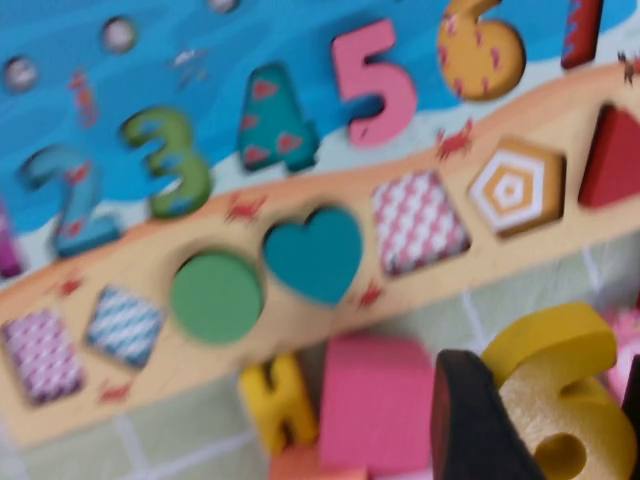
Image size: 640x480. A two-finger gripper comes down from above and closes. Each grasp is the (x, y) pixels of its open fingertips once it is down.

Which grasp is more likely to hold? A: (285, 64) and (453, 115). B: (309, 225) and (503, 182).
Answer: A

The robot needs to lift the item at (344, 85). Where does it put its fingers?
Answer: [[275, 107], [474, 49]]

